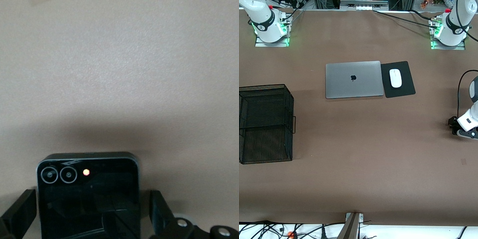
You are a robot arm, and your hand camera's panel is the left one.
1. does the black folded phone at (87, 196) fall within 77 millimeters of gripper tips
yep
